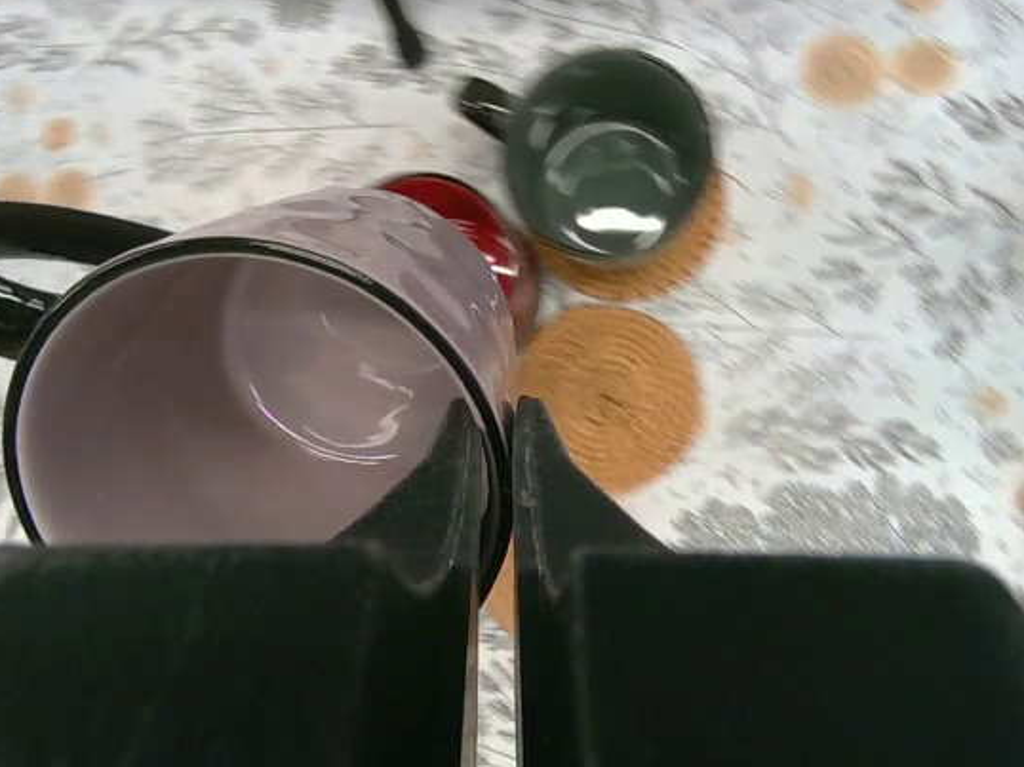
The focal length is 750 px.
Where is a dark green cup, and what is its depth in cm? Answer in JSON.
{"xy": [608, 139], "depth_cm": 39.0}
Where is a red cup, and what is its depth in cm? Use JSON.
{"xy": [455, 200], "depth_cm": 32.6}
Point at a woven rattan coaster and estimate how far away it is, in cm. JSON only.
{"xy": [632, 282], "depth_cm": 39.7}
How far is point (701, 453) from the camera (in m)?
0.393
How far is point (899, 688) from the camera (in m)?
0.030
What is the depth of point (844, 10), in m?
0.389
